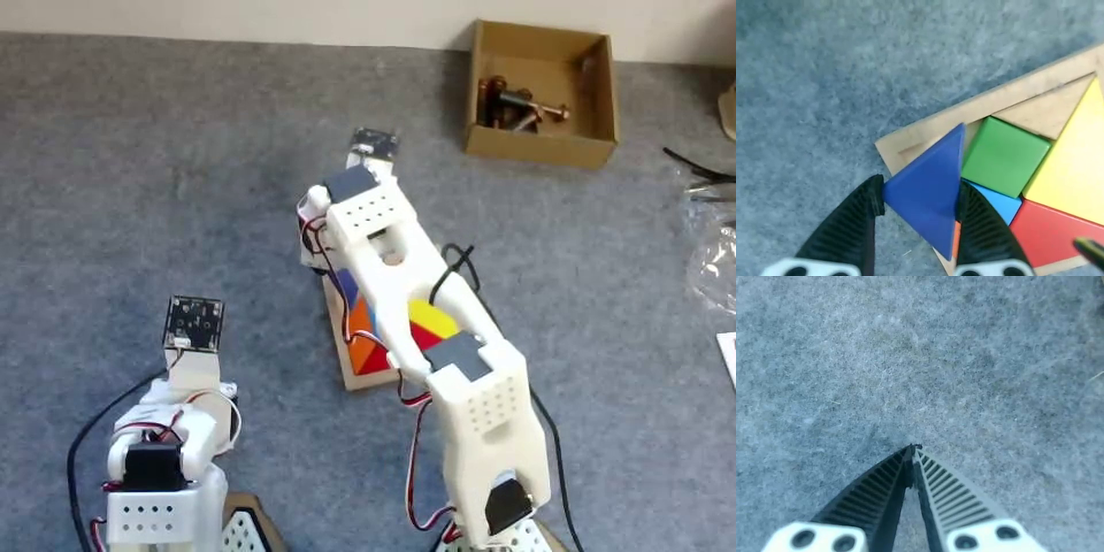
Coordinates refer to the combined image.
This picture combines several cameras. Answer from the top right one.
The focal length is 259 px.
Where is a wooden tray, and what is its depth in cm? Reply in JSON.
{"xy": [920, 138], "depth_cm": 13.6}
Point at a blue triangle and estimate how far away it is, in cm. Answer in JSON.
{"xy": [928, 186], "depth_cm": 11.1}
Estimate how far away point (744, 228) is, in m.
0.175
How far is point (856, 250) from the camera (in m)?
0.083
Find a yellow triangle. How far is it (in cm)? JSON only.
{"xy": [1075, 166], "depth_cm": 13.3}
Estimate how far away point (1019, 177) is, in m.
0.137
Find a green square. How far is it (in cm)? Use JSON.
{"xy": [1003, 156], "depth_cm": 13.3}
